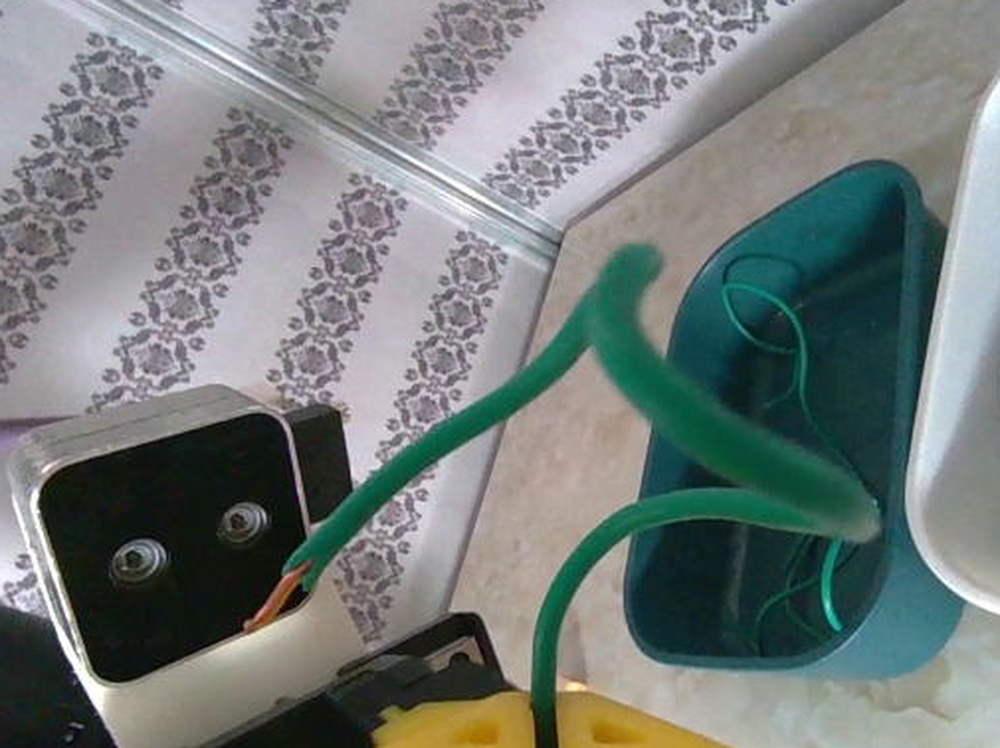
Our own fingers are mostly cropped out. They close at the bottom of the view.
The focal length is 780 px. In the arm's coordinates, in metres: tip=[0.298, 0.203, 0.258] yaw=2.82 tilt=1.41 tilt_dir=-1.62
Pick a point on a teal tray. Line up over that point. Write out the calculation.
Teal tray: pixel (846, 254)
Going straight down, the gripper lands: right of the picture
Offset right in the picture ≈ -0.016 m
Offset up in the picture ≈ 0.331 m
Picture right, in the arm's axes = (cos(yaw), sin(yaw)) = (cos(2.82), sin(2.82)) = (-0.949, 0.316)
Picture up, in the arm's axes = (-sin(yaw), cos(yaw)) = (-0.316, -0.949)
Move = offset right · picture right + offset up · picture up = -0.016 · (-0.949, 0.316) + 0.331 · (-0.316, -0.949) = (-0.089, -0.319) m
Target = tip + move = (0.298, 0.203) + (-0.089, -0.319) = (0.209, -0.116) m
Length of the move = √((-0.089)² + (-0.319)²) = 0.331 m
Lined up to begin with (within 0.02 m)? 0.331 ≥ 0.02, so no
